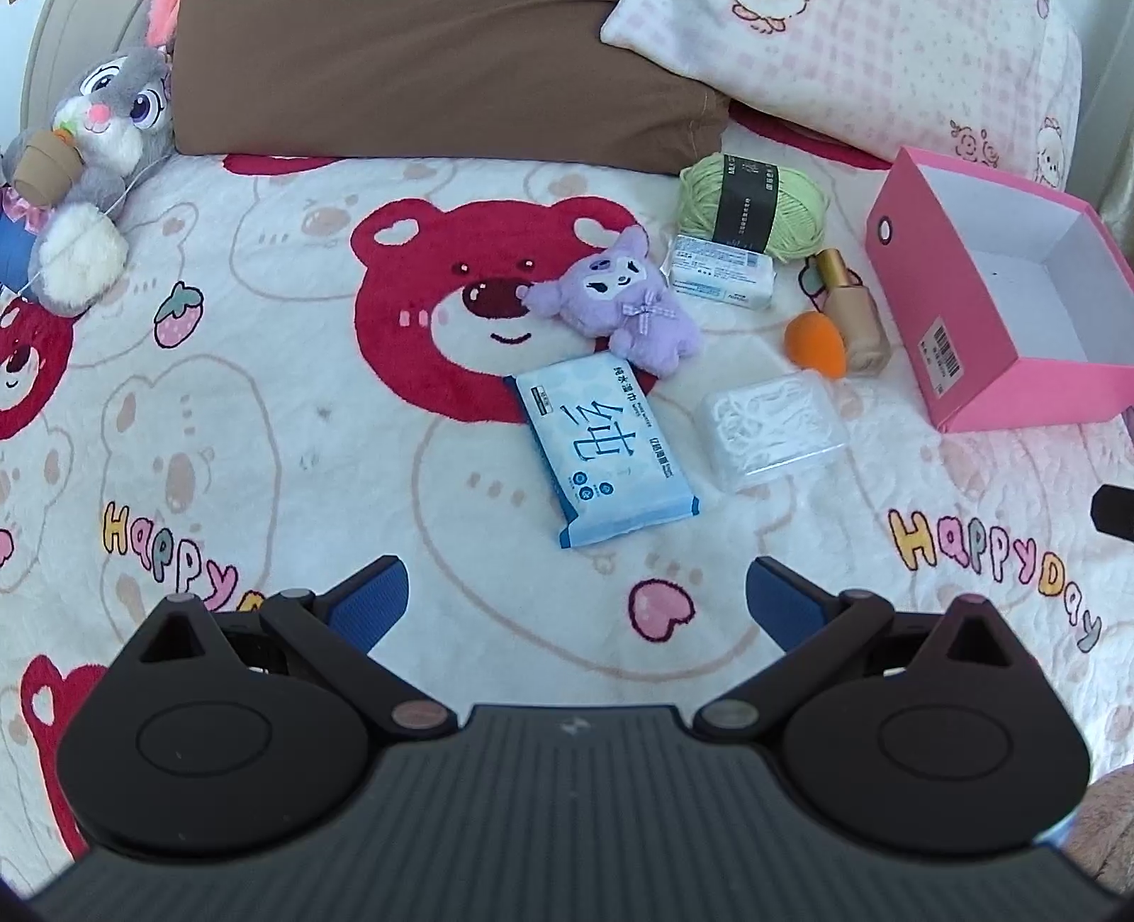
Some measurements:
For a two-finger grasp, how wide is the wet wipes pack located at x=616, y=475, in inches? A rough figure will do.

3 in

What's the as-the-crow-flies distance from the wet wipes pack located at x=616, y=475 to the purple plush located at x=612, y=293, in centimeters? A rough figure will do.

12 cm

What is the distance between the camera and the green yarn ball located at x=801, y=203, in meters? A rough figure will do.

0.34 m

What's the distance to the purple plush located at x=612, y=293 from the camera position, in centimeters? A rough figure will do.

34 cm

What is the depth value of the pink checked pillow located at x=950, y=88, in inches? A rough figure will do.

15 in

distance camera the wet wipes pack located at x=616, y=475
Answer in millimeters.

300 mm

